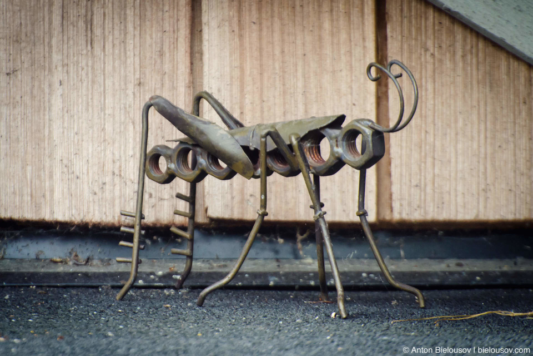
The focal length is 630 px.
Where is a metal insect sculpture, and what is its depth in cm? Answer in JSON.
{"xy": [261, 162], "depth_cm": 37.0}
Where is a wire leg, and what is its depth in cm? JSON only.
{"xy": [138, 208], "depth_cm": 41.8}
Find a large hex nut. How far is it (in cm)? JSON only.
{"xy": [367, 144], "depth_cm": 34.6}
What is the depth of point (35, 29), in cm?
48.7
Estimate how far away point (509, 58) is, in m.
0.47
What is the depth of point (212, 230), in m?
0.49
